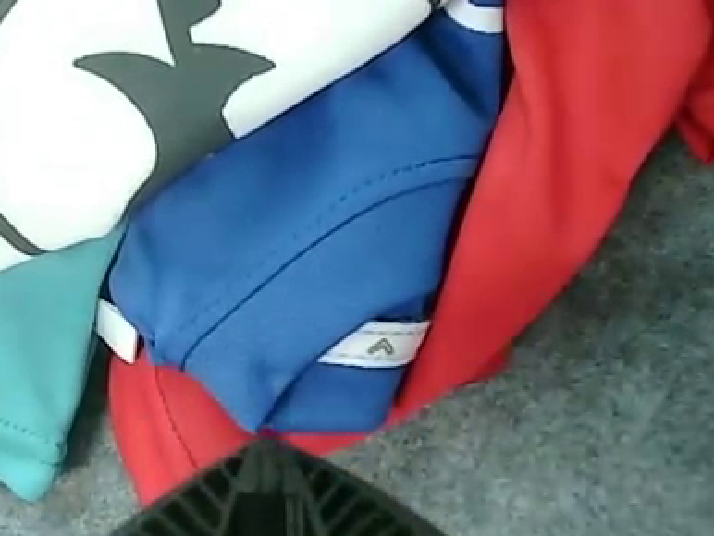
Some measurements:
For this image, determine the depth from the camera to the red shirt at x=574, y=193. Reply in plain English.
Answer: The camera depth at the red shirt at x=574, y=193 is 165 mm.
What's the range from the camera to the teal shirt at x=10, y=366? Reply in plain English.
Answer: The estimated depth of the teal shirt at x=10, y=366 from the camera is 198 mm.
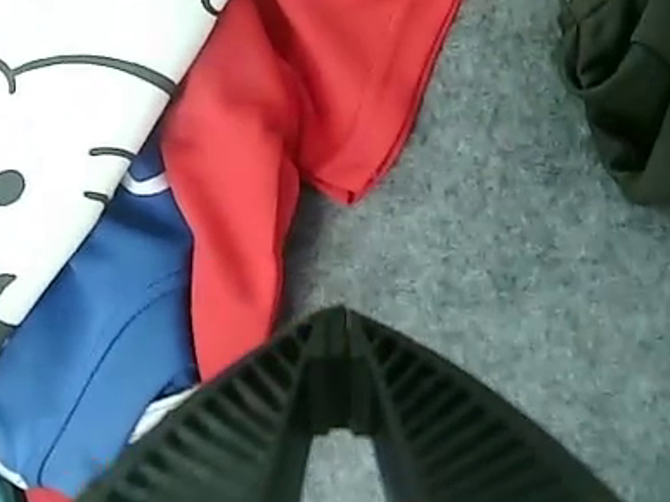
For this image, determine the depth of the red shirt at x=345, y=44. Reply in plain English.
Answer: The camera depth at the red shirt at x=345, y=44 is 241 mm.
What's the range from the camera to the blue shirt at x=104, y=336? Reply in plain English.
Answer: The estimated depth of the blue shirt at x=104, y=336 from the camera is 235 mm.
